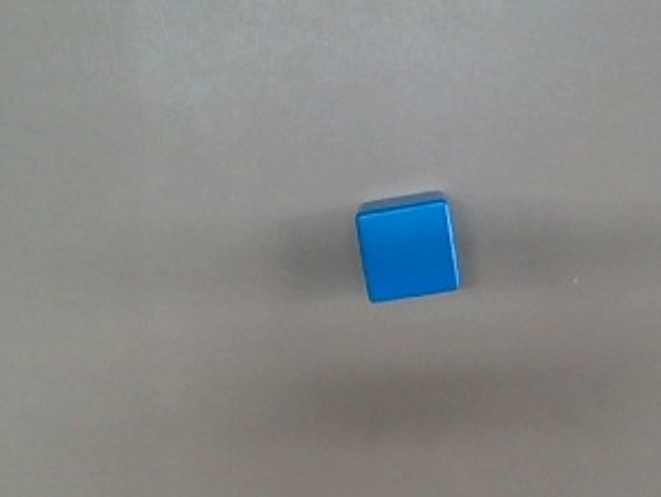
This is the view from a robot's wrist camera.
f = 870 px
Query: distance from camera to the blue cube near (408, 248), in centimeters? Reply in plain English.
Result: Relative to the camera, the blue cube near (408, 248) sits at a depth of 46.1 centimeters.
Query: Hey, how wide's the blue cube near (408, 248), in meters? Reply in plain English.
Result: The true width of the blue cube near (408, 248) is 0.052 meters.
